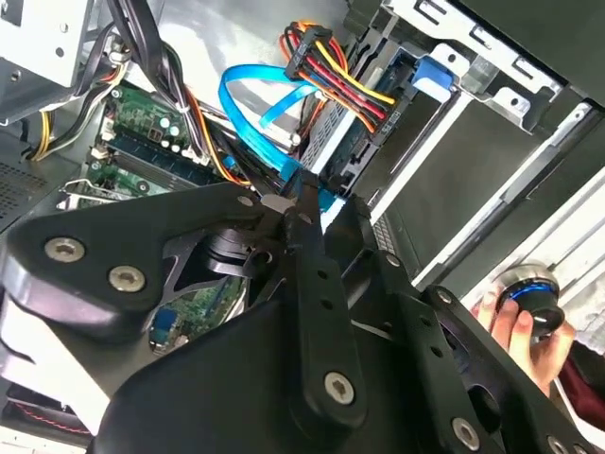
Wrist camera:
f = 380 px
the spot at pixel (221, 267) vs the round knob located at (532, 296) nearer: the spot at pixel (221, 267)
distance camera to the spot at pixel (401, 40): 169 millimeters
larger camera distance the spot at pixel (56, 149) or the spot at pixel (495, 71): the spot at pixel (56, 149)
